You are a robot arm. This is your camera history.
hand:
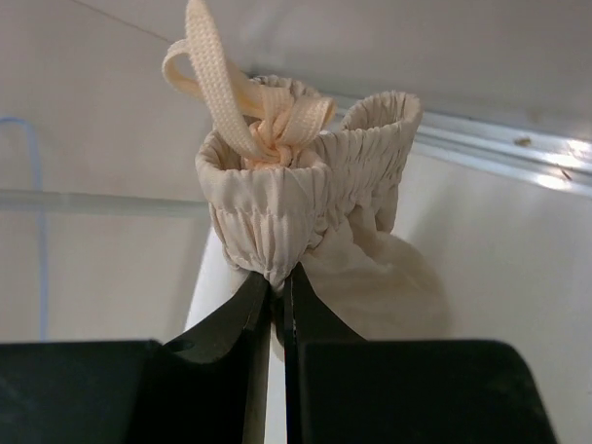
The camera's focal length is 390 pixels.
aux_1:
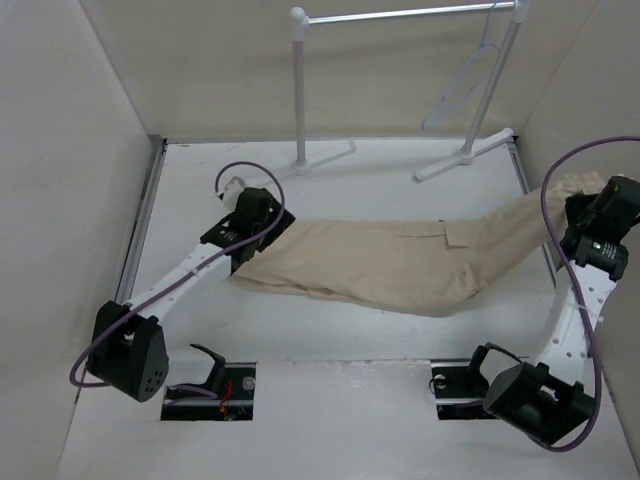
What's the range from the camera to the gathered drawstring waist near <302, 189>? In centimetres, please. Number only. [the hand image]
11.2
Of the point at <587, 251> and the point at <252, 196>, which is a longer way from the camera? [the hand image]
point at <587, 251>
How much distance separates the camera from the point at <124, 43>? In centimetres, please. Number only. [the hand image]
49.2
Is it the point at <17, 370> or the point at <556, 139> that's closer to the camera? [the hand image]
point at <17, 370>
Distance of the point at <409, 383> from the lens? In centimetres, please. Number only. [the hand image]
3.1
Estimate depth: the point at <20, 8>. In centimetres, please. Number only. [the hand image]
41.1
